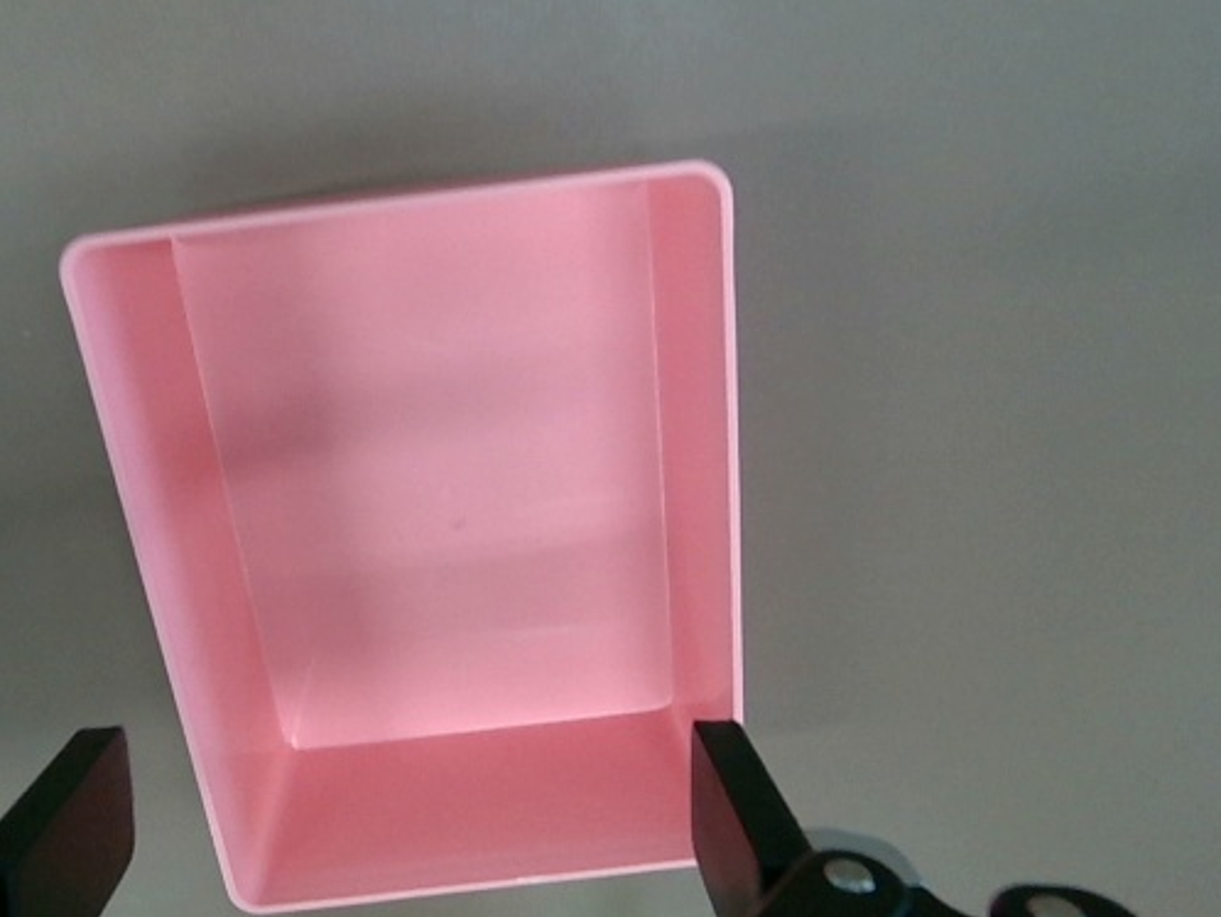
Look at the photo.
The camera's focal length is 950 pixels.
Q1. How wide does the pink bin located at (447, 513) measure? Give it in cm. Digits only.
A1. 24.1

Q2. what depth is the pink bin located at (447, 513) at
Give it in cm. Digits only.
A2. 48.1

